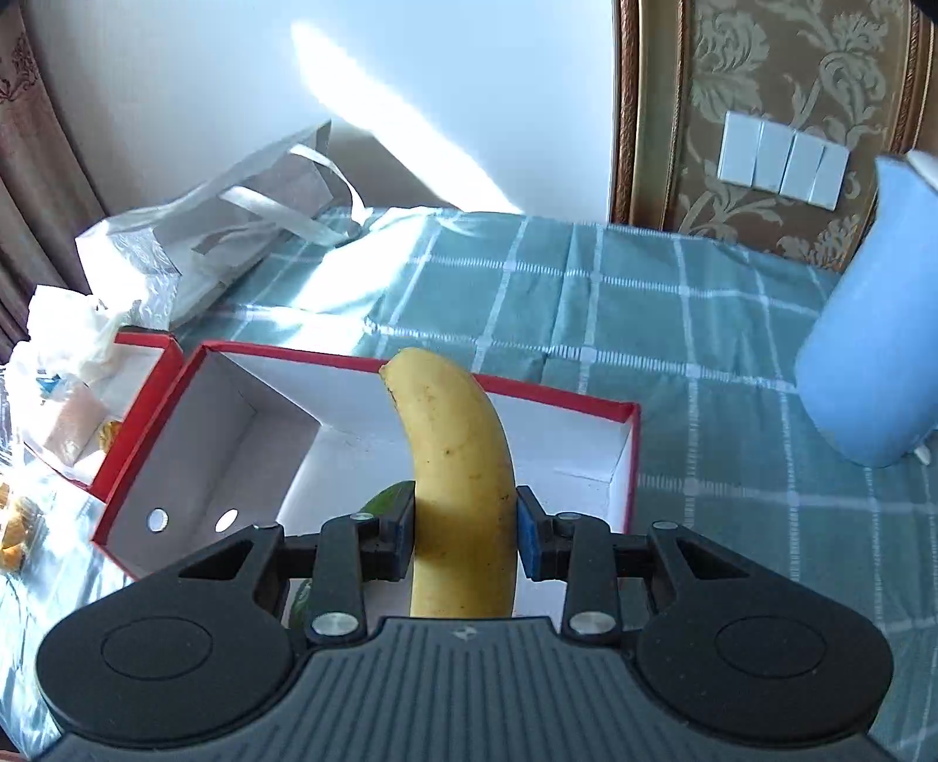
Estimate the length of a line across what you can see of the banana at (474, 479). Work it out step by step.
True span: about 2.8 cm
Opposite edges: (416, 487), (513, 475)
Span in pixels = sqrt((513 - 416)^2 + (487 - 475)^2) = 98 px
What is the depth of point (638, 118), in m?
0.390
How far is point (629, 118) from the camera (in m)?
0.392
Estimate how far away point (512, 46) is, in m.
0.430
